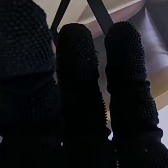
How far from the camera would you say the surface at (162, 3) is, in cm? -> 56.5 cm
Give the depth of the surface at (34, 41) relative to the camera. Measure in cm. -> 6.9 cm
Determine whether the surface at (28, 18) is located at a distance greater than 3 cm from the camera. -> yep
